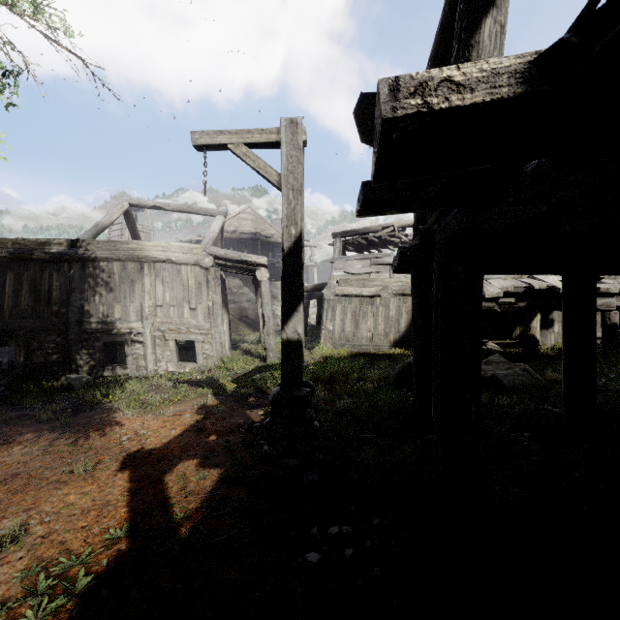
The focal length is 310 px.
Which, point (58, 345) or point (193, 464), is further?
point (58, 345)

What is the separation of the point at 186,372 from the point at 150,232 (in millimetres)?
30850

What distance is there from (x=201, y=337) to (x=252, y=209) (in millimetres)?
26442

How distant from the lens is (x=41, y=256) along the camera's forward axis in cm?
1098

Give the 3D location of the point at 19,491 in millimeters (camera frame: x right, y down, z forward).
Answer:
(-3985, 2495, 4258)

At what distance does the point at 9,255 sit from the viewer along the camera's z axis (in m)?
10.8

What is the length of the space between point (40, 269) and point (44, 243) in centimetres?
95

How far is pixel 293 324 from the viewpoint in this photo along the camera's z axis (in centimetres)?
409

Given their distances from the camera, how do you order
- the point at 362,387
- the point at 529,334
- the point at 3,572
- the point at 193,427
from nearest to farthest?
the point at 3,572
the point at 193,427
the point at 362,387
the point at 529,334

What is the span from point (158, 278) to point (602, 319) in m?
15.5

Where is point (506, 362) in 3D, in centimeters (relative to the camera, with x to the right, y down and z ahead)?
(515, 139, 813)

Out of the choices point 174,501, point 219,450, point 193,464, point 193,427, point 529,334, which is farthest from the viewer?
point 529,334

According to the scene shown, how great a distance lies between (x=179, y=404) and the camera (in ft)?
25.8

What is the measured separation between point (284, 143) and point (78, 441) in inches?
257

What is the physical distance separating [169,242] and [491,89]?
12.7 metres

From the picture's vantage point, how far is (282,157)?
4.09 m

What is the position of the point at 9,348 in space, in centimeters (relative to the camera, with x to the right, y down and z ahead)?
(-1530, 195, 1577)

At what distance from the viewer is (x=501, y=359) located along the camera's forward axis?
8281mm

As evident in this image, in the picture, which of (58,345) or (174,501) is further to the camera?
(58,345)

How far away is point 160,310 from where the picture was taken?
11773 mm

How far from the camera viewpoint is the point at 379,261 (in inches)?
575

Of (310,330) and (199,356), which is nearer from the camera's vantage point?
(199,356)

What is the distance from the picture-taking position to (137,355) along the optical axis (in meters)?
11.5
